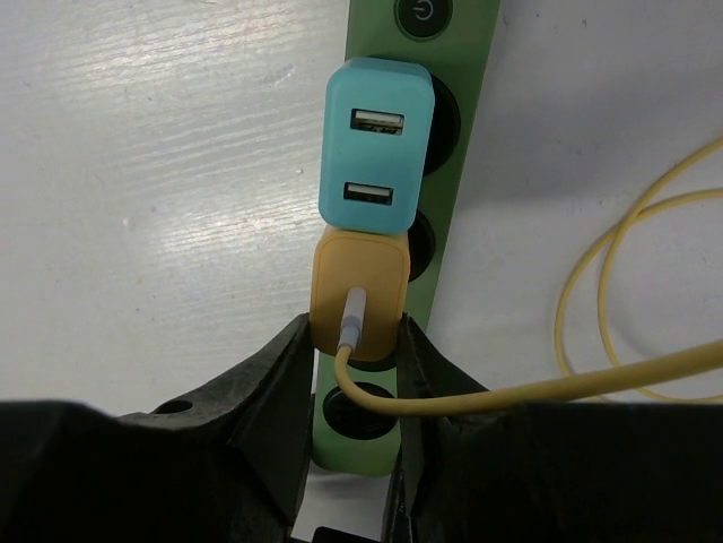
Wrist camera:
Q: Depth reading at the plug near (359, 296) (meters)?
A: ~0.129 meters.
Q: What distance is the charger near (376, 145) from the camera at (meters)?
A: ~0.114 meters.
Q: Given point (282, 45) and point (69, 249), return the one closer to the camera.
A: Point (282, 45).
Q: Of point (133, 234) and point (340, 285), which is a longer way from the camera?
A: Point (133, 234).
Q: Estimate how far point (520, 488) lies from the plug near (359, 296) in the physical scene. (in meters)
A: ~0.100 meters.
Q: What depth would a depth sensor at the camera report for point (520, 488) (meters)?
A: ~0.030 meters.
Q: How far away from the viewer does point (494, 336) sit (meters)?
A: ~0.221 meters.
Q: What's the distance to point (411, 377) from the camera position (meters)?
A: ~0.090 meters.
